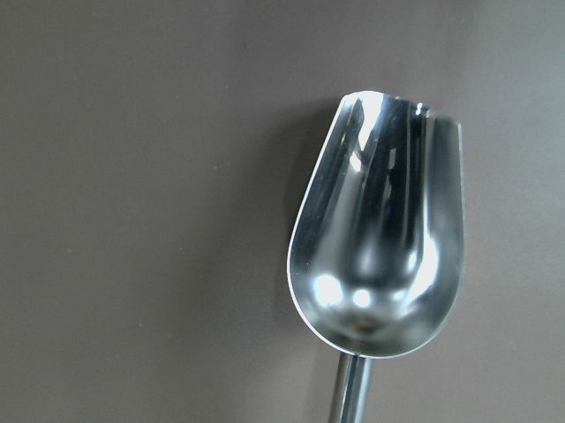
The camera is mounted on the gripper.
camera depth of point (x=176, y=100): 300 millimeters
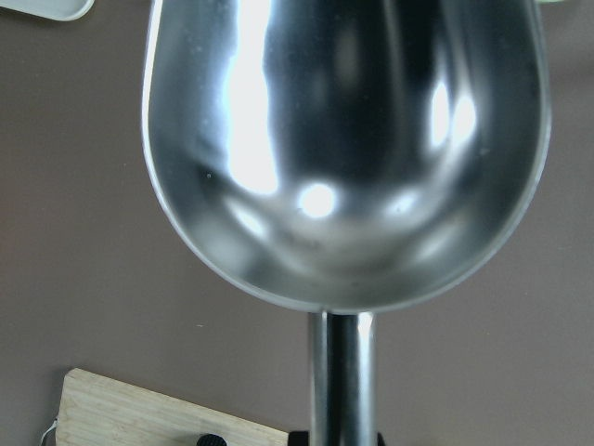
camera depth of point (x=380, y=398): 452 millimeters
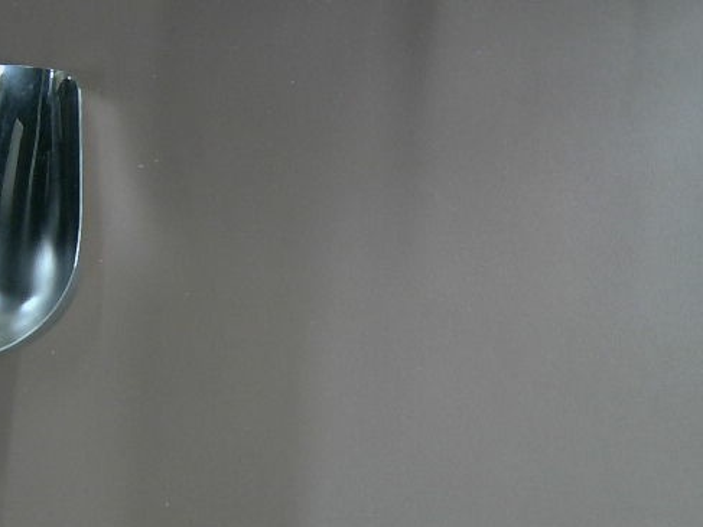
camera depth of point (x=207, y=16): 340 millimeters
